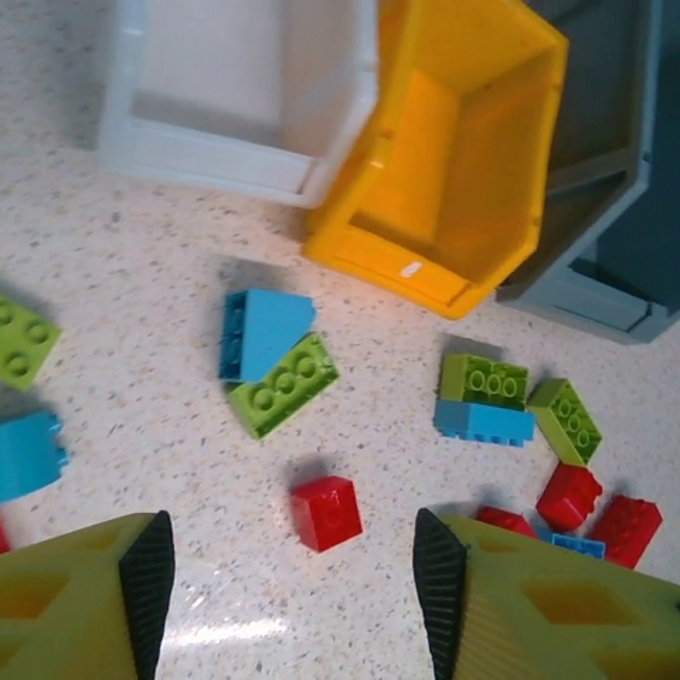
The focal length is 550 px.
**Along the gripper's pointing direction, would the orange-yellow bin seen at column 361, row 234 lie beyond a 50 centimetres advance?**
No.

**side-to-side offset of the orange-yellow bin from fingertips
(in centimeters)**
Right 3.4 centimetres.

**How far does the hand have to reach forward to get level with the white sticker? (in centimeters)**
23.4 centimetres.

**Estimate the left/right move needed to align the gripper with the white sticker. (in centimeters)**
Right 6.4 centimetres.

